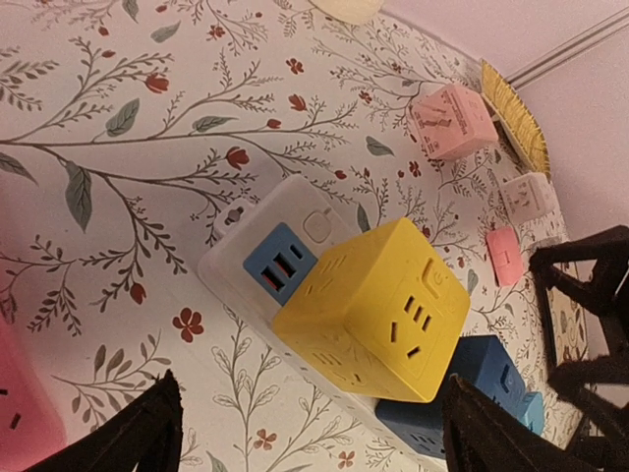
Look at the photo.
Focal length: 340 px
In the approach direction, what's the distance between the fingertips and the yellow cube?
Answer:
Looks like 3.2 centimeters.
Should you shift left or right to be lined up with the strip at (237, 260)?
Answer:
Should be left.
